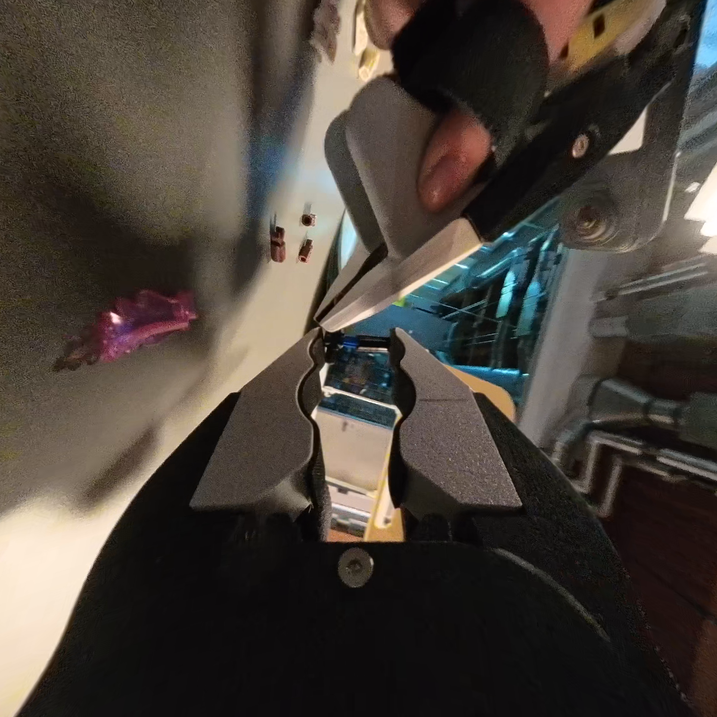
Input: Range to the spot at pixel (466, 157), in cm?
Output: Approximately 9.3 centimetres.
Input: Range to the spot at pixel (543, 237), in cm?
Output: Approximately 404.3 centimetres.
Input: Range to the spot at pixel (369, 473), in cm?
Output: Approximately 420.2 centimetres.
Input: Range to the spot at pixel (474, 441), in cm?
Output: Approximately 7.7 centimetres.
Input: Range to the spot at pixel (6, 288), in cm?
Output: Approximately 4.1 centimetres.
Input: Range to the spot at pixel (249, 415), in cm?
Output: Approximately 8.6 centimetres.
